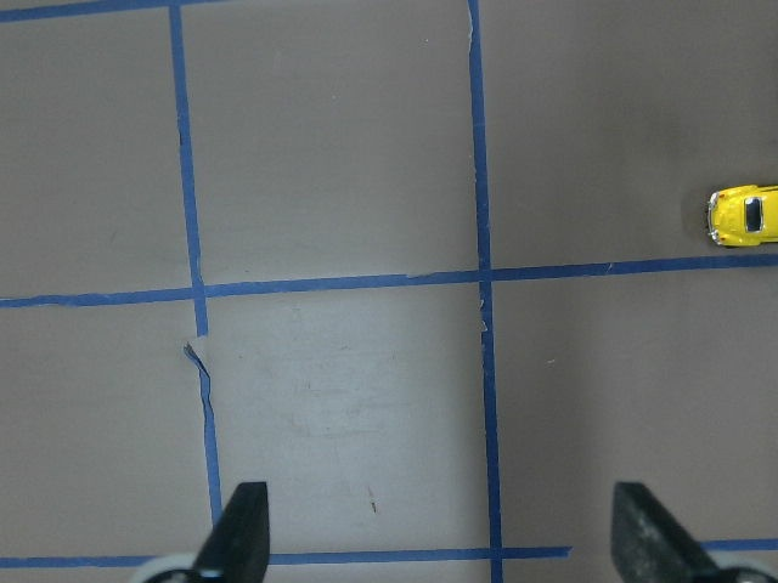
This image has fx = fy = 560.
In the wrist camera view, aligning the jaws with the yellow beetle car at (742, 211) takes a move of 25 cm to the right and 9 cm up.
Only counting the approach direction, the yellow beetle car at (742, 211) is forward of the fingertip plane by 27 cm.
